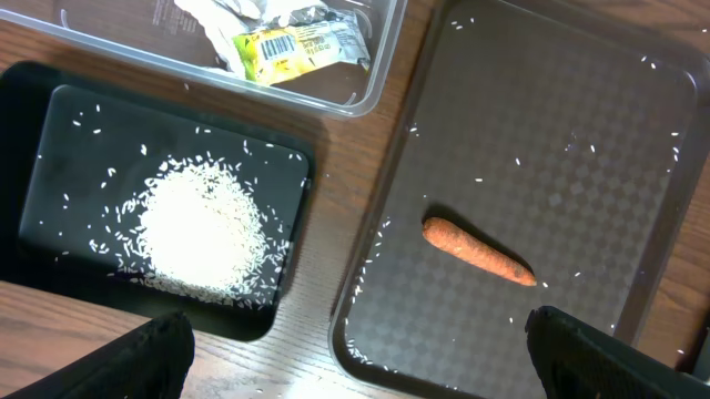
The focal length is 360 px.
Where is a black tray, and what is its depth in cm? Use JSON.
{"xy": [558, 101], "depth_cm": 35.4}
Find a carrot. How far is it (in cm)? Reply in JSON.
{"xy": [445, 236], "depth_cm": 33.2}
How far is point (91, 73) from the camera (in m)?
0.34
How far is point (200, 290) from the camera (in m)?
0.35
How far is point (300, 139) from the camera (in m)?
0.35
